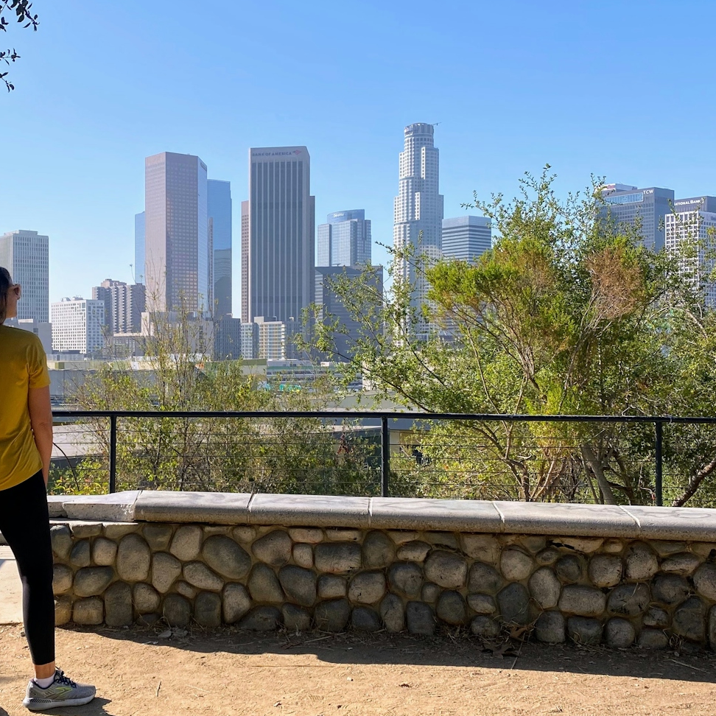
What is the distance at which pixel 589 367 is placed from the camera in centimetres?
854

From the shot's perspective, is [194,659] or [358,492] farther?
[358,492]

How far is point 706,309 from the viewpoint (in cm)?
1081

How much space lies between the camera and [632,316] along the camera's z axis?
350 inches

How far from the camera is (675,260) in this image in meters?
11.0

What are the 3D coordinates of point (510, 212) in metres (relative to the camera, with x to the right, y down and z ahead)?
(2.09, -2.00, 10.58)

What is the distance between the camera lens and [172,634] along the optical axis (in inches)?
149

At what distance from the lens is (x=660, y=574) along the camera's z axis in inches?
146

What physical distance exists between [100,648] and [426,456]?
602 centimetres

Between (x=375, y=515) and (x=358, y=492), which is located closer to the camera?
(x=375, y=515)

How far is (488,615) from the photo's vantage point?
3.78 meters

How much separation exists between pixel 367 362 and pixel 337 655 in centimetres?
688

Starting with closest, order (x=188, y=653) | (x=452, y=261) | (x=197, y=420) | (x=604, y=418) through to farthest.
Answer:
(x=188, y=653) < (x=604, y=418) < (x=452, y=261) < (x=197, y=420)

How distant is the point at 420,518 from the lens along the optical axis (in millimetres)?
3720

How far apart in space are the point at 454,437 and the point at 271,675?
18.2 feet

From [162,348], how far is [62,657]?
8950 mm

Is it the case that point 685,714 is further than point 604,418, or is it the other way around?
point 604,418

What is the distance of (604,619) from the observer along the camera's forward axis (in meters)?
3.73

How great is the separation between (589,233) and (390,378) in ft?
11.6

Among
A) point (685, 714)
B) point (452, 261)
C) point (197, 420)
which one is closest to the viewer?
point (685, 714)

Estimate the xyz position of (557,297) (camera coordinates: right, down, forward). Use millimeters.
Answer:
(2145, -655, 8321)

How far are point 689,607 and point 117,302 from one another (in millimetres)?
58763

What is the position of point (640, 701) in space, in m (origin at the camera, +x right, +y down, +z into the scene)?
(1.13, 1.37, 3.16)
